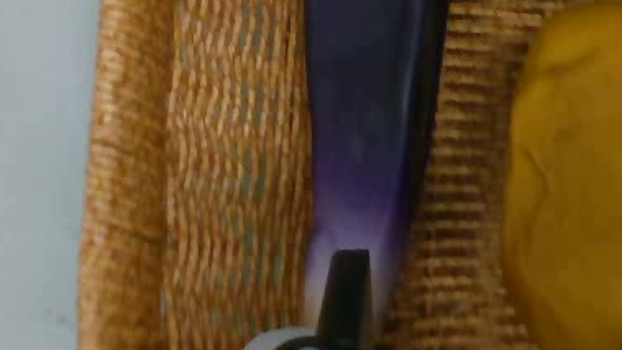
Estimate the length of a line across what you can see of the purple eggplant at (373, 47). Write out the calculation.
Physical size ≈ 3.6 cm
Opposite edges: (307, 47), (442, 47)
Size in the image = 442 − 307 = 135 px
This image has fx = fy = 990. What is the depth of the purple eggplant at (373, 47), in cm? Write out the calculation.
Depth = focal length × physical size / size in the image = 990 × 3.6 / 135 = 26.4 cm
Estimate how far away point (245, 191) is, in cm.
26.8
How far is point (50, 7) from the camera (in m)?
0.318
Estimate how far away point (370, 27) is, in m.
0.259
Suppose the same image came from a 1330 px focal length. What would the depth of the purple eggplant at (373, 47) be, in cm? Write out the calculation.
Depth = focal length × physical size / size in the image = 1330 × 3.6 / 135 = 35.5 cm
